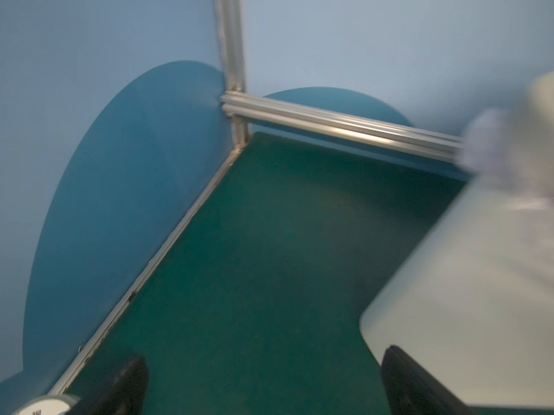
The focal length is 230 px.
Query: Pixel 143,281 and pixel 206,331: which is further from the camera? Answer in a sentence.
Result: It's pixel 143,281.
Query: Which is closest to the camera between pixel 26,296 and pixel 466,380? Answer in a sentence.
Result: That's pixel 466,380.
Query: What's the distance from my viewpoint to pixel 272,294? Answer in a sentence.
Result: It's roughly 13.1 in from the lens.
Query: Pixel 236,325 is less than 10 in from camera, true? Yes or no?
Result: No.
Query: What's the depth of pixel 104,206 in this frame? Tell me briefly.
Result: About 11.5 in from the camera.
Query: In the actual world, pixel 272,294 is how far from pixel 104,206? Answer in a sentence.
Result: My estimate is 10.0 in.
